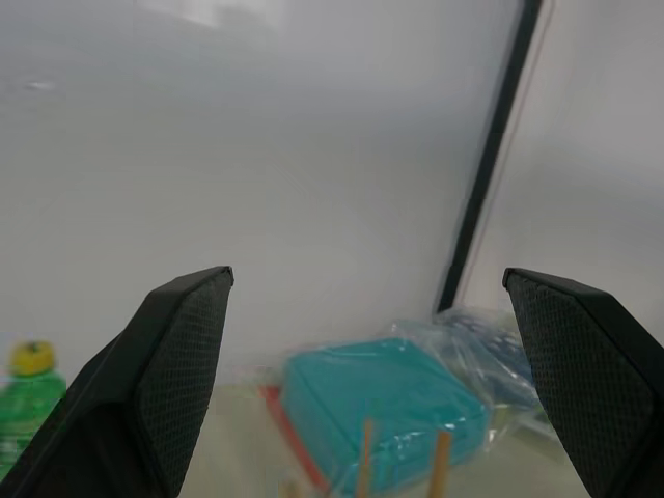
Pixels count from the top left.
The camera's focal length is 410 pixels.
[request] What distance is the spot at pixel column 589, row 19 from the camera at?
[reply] It's about 0.766 metres away.
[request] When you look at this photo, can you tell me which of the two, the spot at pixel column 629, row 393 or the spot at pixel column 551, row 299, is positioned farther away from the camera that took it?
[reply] the spot at pixel column 551, row 299
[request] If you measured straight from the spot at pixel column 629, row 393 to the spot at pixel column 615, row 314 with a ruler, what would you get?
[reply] Close to 0.015 metres.
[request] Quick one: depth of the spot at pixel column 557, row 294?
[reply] Around 0.082 metres.
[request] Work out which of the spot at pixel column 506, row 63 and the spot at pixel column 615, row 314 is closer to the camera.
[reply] Going with the spot at pixel column 615, row 314.
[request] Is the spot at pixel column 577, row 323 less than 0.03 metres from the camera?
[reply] nope
